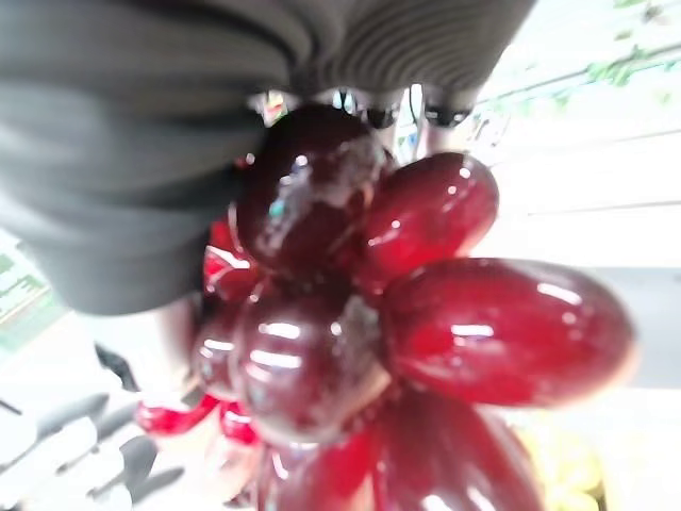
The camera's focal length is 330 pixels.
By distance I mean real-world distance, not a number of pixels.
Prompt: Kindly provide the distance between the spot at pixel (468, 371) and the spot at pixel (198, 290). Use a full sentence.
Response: From the spot at pixel (468, 371) to the spot at pixel (198, 290) it is 54mm.

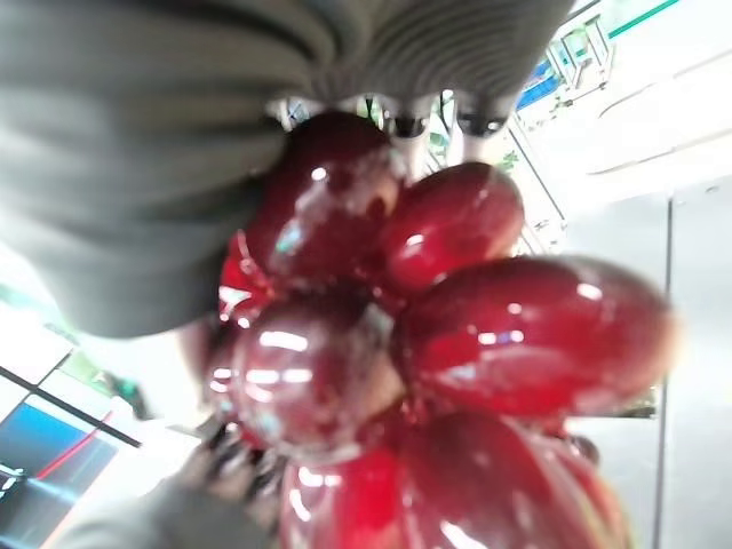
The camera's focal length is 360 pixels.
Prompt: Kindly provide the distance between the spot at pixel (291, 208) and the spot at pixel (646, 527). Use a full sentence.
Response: From the spot at pixel (291, 208) to the spot at pixel (646, 527) it is 467mm.

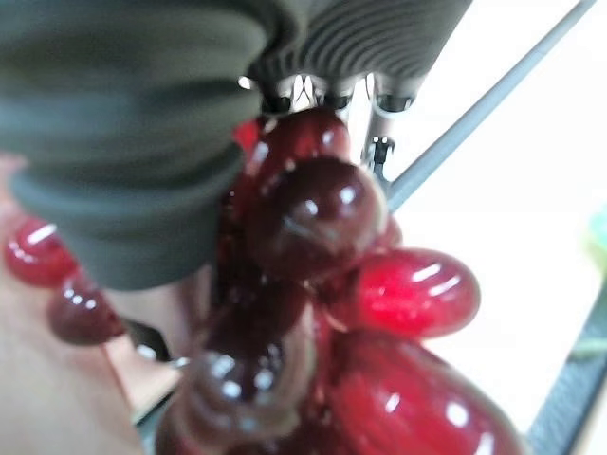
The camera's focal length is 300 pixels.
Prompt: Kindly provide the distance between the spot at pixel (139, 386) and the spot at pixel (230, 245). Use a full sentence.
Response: From the spot at pixel (139, 386) to the spot at pixel (230, 245) it is 57mm.

